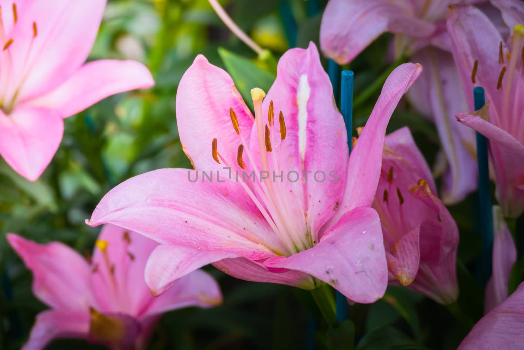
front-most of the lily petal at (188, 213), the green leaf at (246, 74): The lily petal
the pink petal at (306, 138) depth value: 15.3 in
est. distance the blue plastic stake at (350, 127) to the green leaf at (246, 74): 4.3 in
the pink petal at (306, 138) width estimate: 2.1 in
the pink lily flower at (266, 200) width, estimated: 6.2 in
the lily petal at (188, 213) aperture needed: 1.5 in
